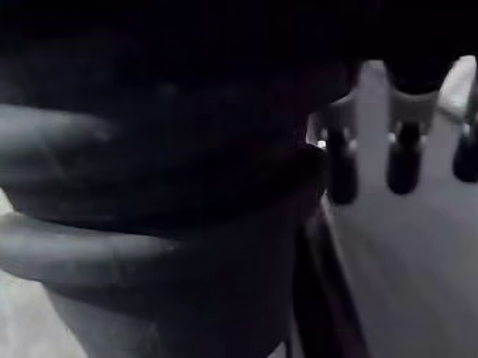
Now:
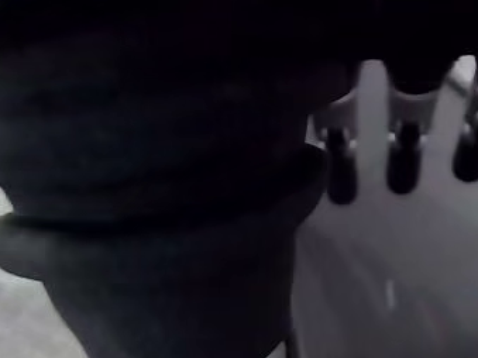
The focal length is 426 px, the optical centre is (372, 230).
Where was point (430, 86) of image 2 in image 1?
on the gripper
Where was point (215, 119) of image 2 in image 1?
on the gripper
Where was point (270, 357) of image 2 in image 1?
on the gripper
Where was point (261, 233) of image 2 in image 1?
on the gripper
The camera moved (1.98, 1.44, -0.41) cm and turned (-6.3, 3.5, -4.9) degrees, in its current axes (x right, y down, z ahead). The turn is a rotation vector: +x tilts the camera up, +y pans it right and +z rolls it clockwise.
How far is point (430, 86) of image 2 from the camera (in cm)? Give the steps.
Match in image 1: it moves with the camera, so can't triangulate
Depth by eye ≈ 13.6 cm
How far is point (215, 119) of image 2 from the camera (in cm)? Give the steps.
Match in image 1: it moves with the camera, so can't triangulate
Depth by eye ≈ 7.8 cm
